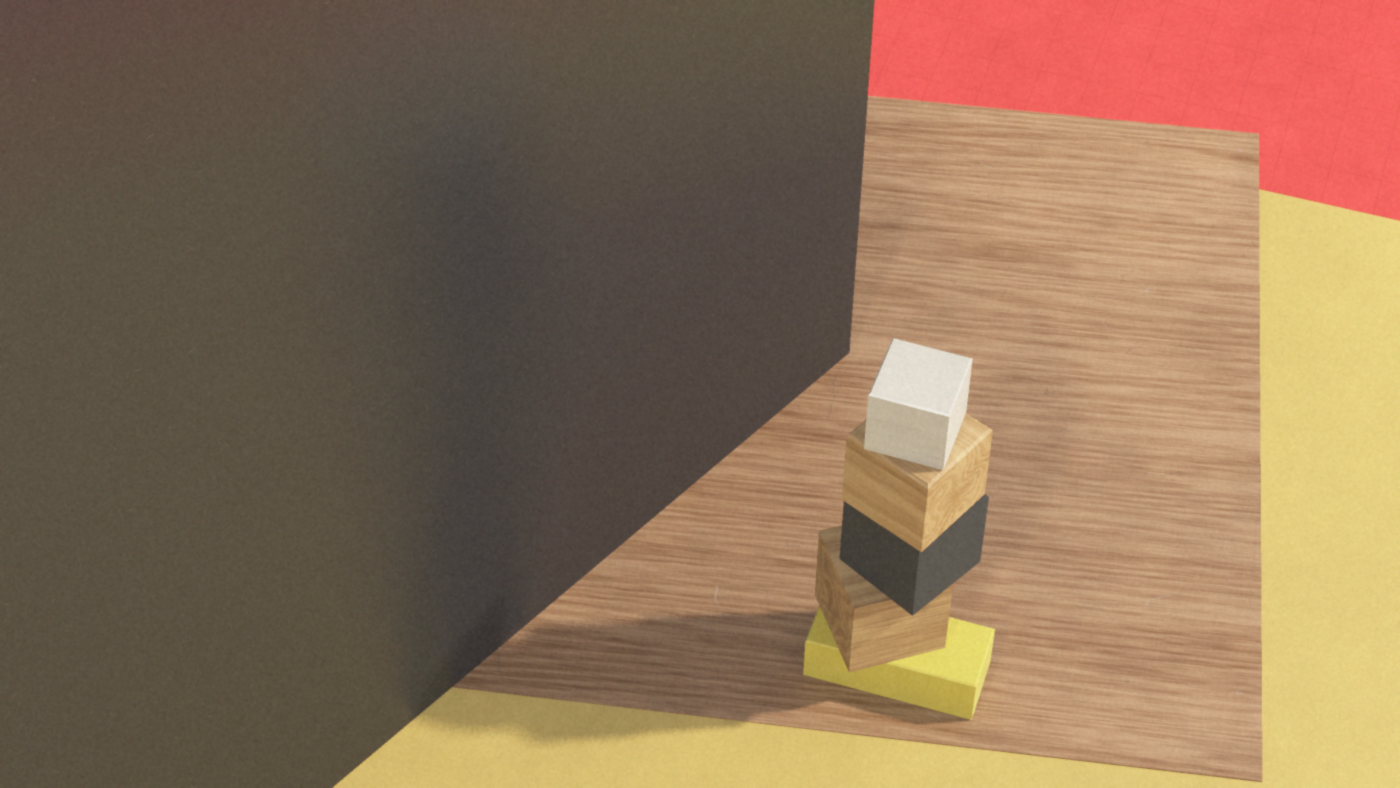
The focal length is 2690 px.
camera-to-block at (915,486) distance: 0.820 m
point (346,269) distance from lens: 0.740 m
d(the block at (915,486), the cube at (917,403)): 0.030 m
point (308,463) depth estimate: 0.774 m
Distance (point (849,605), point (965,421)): 0.078 m
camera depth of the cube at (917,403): 0.805 m
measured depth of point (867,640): 0.881 m
